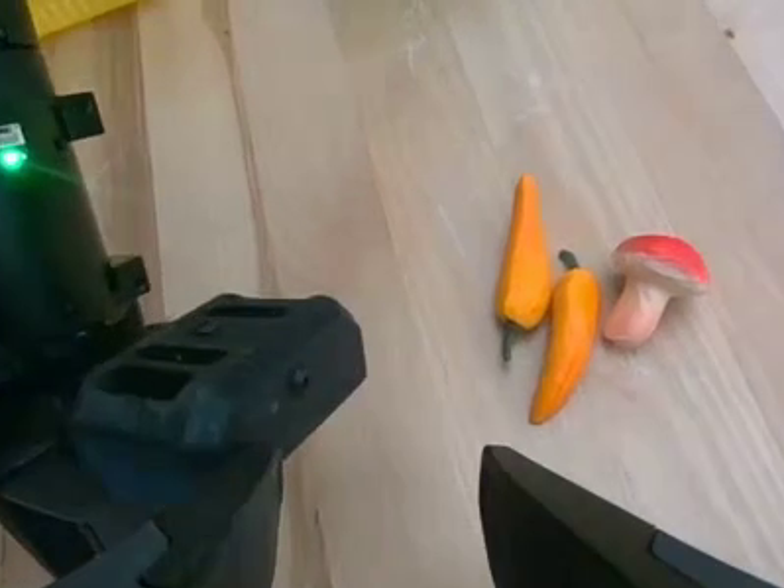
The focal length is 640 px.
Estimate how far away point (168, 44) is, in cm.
31.1
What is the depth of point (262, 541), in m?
0.09
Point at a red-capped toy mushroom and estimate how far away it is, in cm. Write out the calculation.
Location: (661, 264)
Opposite edges: (614, 251), (663, 308)
Size in the image = sqrt((663 - 614)^2 + (308 - 251)^2) = 75 px
Real size: about 2.3 cm
Distance = focal length * real size / size in the image = 640 * 2.3 / 75 = 19.6 cm
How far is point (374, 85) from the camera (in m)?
0.27
